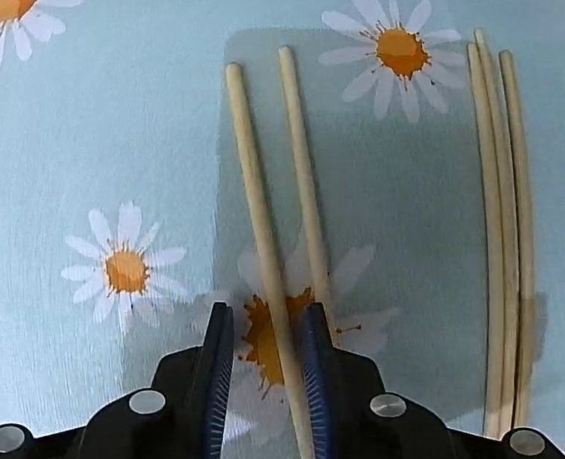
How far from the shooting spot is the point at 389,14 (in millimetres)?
152

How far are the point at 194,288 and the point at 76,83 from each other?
0.260 feet

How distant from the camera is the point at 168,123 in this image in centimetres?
13.8

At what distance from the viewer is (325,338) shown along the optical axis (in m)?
0.106

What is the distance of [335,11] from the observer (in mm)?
150

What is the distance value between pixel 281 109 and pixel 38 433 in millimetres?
130

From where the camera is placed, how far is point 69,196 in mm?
132

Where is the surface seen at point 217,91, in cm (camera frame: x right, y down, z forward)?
(-2.1, -4.4, 14.1)

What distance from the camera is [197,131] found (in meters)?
0.139

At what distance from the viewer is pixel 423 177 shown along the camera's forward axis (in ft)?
0.471

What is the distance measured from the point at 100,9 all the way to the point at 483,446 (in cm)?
17.3

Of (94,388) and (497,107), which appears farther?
(497,107)

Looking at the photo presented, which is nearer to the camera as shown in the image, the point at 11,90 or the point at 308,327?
the point at 308,327

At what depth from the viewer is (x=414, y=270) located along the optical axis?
13.9cm

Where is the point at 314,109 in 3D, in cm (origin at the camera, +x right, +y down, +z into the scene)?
(1.0, -3.8, 14.3)

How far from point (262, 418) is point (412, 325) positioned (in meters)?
0.054

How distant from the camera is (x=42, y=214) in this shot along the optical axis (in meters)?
0.130

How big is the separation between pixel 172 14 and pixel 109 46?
25 mm

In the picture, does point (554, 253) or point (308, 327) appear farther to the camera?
point (554, 253)

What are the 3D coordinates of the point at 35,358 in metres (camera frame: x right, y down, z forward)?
(-0.076, 0.041, 0.123)

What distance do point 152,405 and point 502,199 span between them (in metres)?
0.126
